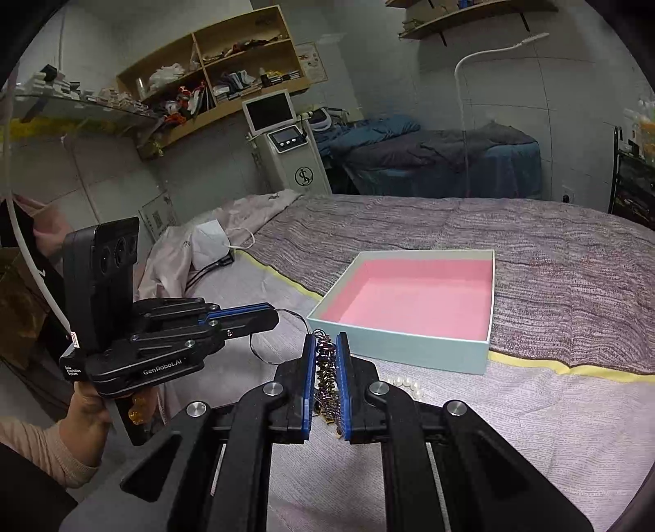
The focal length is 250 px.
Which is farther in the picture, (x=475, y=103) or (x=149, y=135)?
(x=149, y=135)

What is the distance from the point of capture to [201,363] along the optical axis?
13.5 centimetres

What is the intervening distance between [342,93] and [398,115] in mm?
1019

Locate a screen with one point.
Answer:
[283,139]

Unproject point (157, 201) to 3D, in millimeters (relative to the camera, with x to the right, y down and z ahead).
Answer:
(-1229, -538, 1456)

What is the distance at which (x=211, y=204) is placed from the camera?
189.7 cm

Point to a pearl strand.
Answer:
(406,383)

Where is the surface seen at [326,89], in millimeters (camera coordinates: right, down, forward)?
(-16, -2145, 2317)

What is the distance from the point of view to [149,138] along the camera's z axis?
132.1cm

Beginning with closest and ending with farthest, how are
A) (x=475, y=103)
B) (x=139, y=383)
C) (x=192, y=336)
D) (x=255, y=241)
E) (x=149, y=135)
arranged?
(x=139, y=383) < (x=192, y=336) < (x=255, y=241) < (x=475, y=103) < (x=149, y=135)

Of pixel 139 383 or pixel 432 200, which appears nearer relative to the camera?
pixel 139 383

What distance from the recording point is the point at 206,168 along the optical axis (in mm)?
1757

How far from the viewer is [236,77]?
1.359 m

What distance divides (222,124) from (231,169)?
0.403 meters

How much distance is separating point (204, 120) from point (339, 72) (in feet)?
6.010

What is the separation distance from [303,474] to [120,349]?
0.584ft

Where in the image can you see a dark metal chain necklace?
(326, 381)

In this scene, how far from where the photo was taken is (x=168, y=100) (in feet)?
4.125

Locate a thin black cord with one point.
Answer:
(252, 349)

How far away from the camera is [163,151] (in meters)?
1.526

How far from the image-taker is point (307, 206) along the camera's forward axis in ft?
2.471
